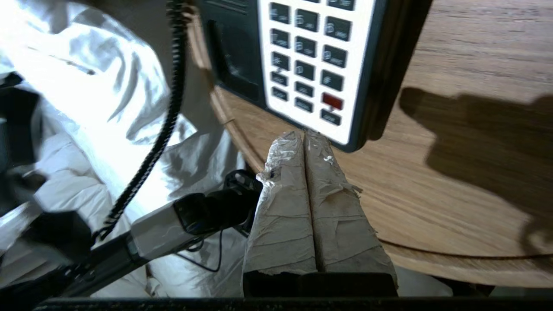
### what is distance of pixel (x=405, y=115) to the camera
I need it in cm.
18 cm

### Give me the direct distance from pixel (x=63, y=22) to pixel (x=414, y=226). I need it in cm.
61 cm

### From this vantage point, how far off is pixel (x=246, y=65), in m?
0.21 m

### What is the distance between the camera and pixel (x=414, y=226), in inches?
8 in

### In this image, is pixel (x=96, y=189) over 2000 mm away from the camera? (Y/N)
N

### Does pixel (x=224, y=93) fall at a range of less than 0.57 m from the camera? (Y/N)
Y

